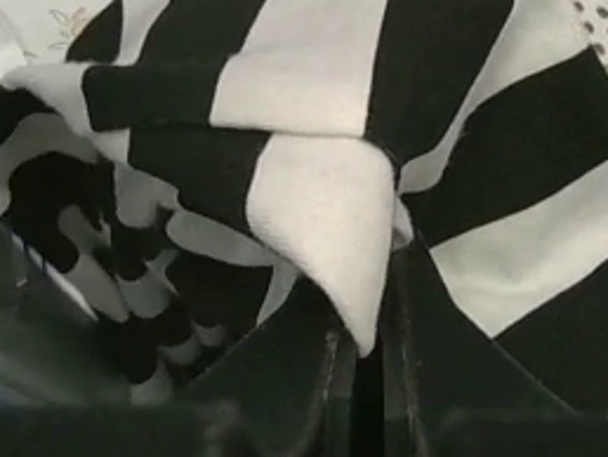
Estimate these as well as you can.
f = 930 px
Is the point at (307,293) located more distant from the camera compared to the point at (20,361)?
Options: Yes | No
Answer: No
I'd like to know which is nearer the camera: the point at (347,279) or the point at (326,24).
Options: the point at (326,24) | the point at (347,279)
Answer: the point at (347,279)
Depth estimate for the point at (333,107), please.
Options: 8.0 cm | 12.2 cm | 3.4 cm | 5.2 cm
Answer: 12.2 cm
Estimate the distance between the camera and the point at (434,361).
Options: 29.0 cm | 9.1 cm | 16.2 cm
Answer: 9.1 cm
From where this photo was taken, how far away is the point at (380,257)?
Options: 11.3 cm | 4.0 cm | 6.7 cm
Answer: 11.3 cm
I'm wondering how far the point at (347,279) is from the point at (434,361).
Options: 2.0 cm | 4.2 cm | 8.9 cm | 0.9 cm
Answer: 2.0 cm
